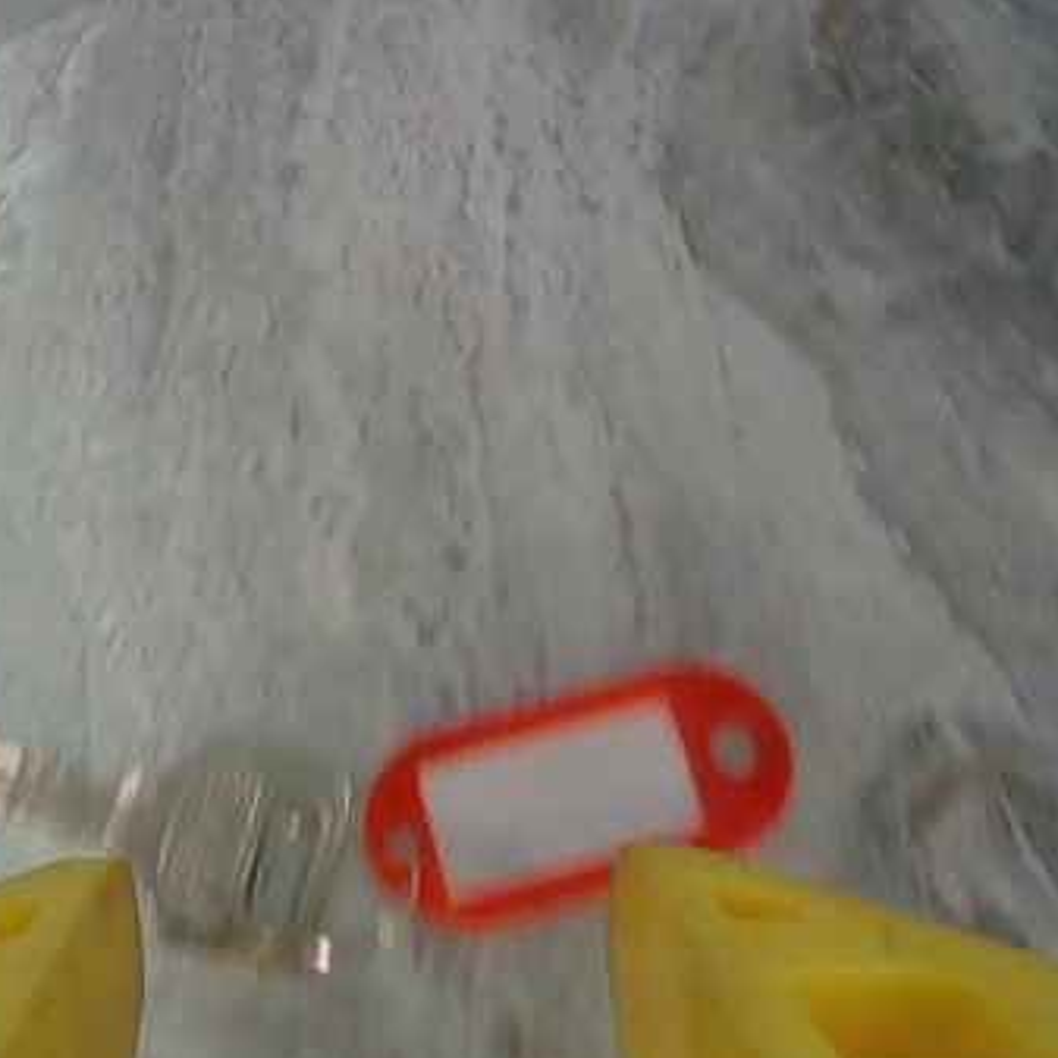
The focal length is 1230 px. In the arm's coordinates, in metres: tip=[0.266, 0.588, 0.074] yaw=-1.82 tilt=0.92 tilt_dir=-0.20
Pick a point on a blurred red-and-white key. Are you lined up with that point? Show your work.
Blurred red-and-white key: pixel (563, 792)
Going straight down, the gripper lands at: (405, 959)
Error right in the picture ≈ 0.019 m
Error up in the picture ≈ 0.016 m
Picture right, in the arm's axes = (cos(yaw), sin(yaw)) = (cos(-1.82), sin(-1.82)) = (-0.247, -0.969)
Picture up, in the arm's axes = (-sin(yaw), cos(yaw)) = (0.969, -0.247)
Move = error right * picture right + error up * picture up = 0.019 * (-0.247, -0.969) + 0.016 * (0.969, -0.247) = (0.011, -0.022) m
Target = tip + move = (0.266, 0.588) + (0.011, -0.022) = (0.277, 0.566) m
Length of the move = sqrt(0.011^2 + (-0.022)^2) = 0.025 m
Lined up (within 0.02 m)? 0.025 >= 0.02, so no
